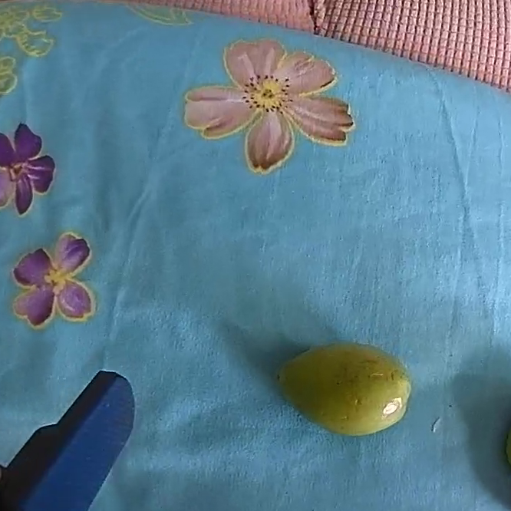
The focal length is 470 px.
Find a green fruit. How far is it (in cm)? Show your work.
Location: (351, 388)
Endpoints: (279, 377), (407, 399)
Apparent size = √((407 - 279)² + (399 - 377)²) = 130 px
True size ≈ 5.3 cm
Distance = focal length · true size / apparent size = 470 · 5.3 / 130 = 19.2 cm
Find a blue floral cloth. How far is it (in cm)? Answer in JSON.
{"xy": [44, 194], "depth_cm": 19.6}
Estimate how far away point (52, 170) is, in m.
0.201
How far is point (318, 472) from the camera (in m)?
0.184
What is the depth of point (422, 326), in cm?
21.9
